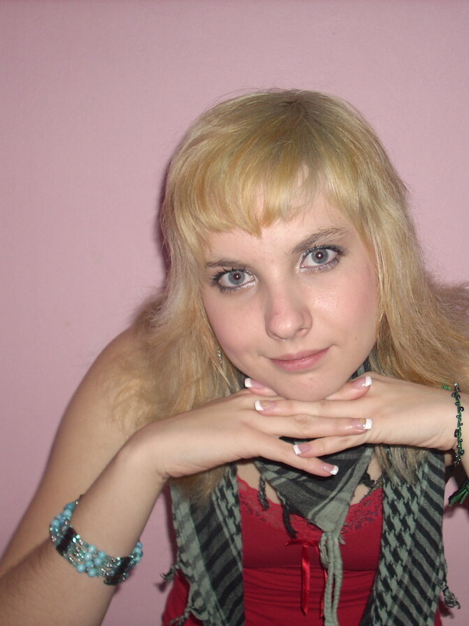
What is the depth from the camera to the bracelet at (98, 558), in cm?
82.0
